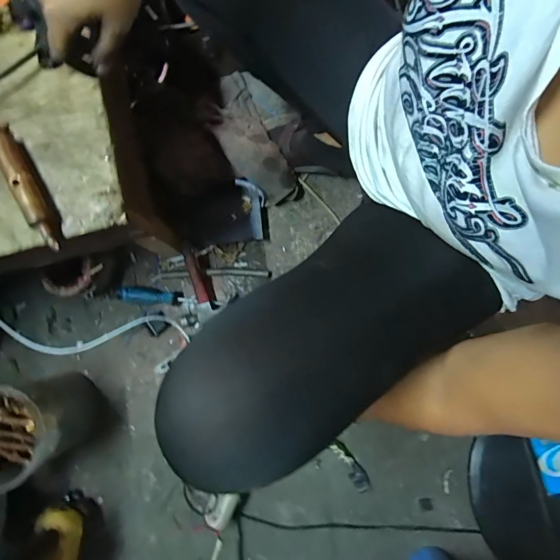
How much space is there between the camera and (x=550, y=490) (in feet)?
2.065

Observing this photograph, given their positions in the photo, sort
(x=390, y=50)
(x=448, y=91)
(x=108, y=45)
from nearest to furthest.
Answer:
(x=448, y=91) < (x=108, y=45) < (x=390, y=50)

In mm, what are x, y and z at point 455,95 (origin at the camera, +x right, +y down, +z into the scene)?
(115, -121, 233)

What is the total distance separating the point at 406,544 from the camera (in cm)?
66.7

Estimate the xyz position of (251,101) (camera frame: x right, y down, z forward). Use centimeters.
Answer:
(-5.9, -37.9, 76.4)

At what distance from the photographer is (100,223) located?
41.2 centimetres

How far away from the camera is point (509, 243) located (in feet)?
0.716

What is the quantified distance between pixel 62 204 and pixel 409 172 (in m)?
0.368

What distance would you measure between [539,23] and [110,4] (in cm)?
31.1

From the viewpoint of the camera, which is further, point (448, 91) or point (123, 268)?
point (123, 268)

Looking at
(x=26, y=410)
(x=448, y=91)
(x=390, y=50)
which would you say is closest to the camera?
(x=448, y=91)

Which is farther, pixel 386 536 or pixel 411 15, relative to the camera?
pixel 386 536

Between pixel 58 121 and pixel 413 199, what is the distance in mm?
406

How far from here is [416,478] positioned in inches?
26.75

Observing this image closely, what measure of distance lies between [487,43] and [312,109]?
1.362 feet

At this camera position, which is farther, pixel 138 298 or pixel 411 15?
pixel 138 298

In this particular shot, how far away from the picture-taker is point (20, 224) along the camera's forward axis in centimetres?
40.9

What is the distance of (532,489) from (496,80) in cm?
70.2

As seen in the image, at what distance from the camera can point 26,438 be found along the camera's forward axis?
55.6cm

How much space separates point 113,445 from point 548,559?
745mm

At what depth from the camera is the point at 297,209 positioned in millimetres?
747

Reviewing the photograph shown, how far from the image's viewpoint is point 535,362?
0.266 meters

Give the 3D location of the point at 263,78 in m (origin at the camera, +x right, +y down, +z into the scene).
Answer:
(-0.025, -0.304, 0.539)
